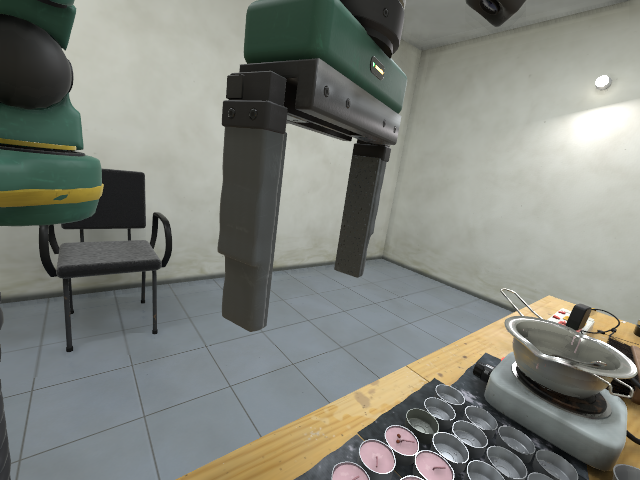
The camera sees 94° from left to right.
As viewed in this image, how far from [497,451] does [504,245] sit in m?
2.925

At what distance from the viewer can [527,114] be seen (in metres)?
2.647

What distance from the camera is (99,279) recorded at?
6.882 feet

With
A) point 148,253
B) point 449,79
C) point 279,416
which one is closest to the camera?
point 279,416

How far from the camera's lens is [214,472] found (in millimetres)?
294

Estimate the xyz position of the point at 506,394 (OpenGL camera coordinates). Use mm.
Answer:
(251, -208, -404)

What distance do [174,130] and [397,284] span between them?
2.421 m

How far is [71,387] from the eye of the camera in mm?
1289

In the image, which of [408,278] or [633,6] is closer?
[633,6]

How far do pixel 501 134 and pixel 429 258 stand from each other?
4.694 feet

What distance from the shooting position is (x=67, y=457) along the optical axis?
3.309ft

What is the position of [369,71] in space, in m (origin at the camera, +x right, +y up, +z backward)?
(0.026, 0.089, -0.159)

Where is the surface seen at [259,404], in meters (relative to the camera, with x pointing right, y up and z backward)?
(-0.270, -0.733, -1.338)

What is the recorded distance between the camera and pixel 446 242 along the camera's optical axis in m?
3.282

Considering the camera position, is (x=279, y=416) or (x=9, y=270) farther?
(x=9, y=270)

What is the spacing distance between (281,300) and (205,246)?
0.783 m

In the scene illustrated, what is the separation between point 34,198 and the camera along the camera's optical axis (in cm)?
35.5

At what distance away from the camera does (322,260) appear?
3.351 m

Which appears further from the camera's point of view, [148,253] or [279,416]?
[148,253]

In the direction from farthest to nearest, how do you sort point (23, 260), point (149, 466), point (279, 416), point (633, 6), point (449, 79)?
point (449, 79)
point (633, 6)
point (23, 260)
point (279, 416)
point (149, 466)

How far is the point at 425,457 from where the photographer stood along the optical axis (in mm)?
325

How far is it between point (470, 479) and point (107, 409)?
142.4cm

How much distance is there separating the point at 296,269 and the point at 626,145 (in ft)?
9.279
